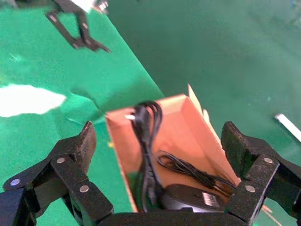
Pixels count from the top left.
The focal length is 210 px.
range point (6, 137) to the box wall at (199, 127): 37.9 centimeters.
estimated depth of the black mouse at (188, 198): 32.1 centimeters.
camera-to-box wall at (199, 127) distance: 43.4 centimeters.
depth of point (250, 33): 224.7 centimeters.
